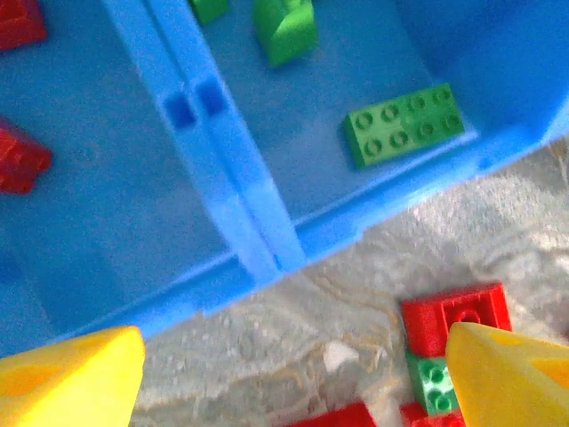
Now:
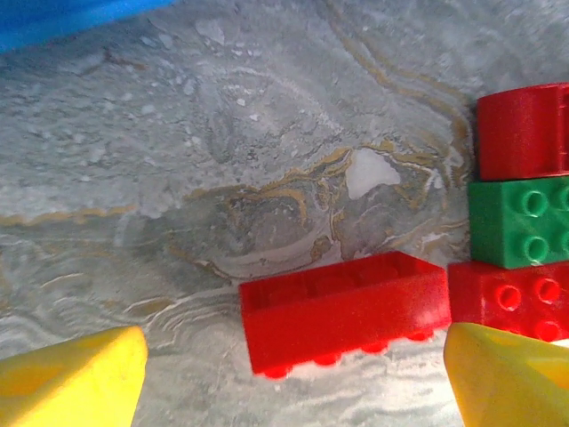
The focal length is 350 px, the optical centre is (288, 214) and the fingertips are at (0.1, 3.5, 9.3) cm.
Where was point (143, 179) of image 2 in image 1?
[206, 376]
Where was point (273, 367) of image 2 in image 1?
out of view
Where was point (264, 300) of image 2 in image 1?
out of view
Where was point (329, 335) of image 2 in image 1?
out of view
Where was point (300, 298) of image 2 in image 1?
out of view
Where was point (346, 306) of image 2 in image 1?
out of view
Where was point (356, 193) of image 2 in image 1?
[331, 368]
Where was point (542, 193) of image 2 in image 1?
[441, 369]
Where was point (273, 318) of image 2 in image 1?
out of view
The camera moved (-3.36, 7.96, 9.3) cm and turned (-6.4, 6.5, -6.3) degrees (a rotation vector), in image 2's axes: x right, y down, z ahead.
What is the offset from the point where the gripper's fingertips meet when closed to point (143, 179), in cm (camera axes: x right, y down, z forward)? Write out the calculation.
Same point in image 1: (206, 376)
Lens distortion: small
With the camera's turn undone = (206, 376) rotated by (6.4, -6.5, 6.3) degrees = (152, 324)
Shift in y = 324 − 179 = 145 px
Pixels from centre = 324 − 214 = 110 px
Depth = (focal length × move down − pixels from centre × move ahead) / shift = (350 × 7.96 − 110 × 9.3) / 145 = (2786 − 1023) / 145 = 1763 / 145 = 12.2 cm
Right of the camera = (x − centre x) × depth / focal length = (143 − 288) × 12.2 / 350 = -5.1 cm
Down from the camera = (y − centre y) × depth / focal length = (179 − 214) × 12.2 / 350 = -1.2 cm
From the fingertips = (right, down, depth) − fingertips = (-5.1, -1.2, 12.2) − (0.1, 3.5, 9.3) = (-5.2, -4.7, 2.9) cm
Is that point where the fingertips would close? no
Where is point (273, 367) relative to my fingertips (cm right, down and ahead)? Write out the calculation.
Same point in image 1: out of view, so can't triangulate
Depth ≈ 10.0 cm
Right of the camera = (x − centre x) × depth / focal length = (273 − 288) × 10.0 / 350 = -0.4 cm
Down from the camera = (y − centre y) × depth / focal length = (367 − 214) × 10.0 / 350 = 4.4 cm
From the fingertips = (right, down, depth) − fingertips = (-0.4, 4.4, 10.0) − (0.1, 3.5, 9.3) = (-0.5, 0.9, 0.7) cm
Is that point where the fingertips would close? maybe
